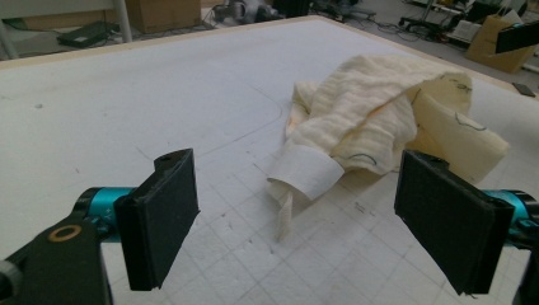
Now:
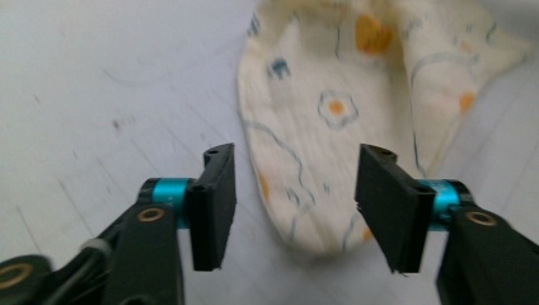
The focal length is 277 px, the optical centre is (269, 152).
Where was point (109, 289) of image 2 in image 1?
on the gripper
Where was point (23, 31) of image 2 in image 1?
[71, 111]
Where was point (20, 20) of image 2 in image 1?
[70, 102]
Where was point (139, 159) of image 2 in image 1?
hidden
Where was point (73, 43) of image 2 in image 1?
[112, 124]
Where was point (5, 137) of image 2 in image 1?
[44, 204]
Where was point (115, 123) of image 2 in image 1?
hidden
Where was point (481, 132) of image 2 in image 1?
hidden
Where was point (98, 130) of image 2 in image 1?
hidden
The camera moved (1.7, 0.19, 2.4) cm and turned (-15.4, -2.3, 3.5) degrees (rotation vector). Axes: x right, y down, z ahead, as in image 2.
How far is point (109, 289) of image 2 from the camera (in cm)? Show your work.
Same point in image 1: it moves with the camera, so can't triangulate
Depth ≈ 4.8 cm
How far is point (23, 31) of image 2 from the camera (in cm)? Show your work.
Same point in image 1: (71, 111)
Lens distortion: small
With the camera's turn undone = (71, 111) rotated by (15.4, 2.3, -3.5) degrees = (69, 45)
Parallax in x = 69 − 23 = 46 px
Pixels from centre = 69 − 269 = -200 px
Depth = (focal length × move right − pixels from centre × move ahead) / parallax = (277 × 1.7 − (-200) × 2.4) / 46 = (470.9 − (-480)) / 46 = 950.9 / 46 = 20.7 cm
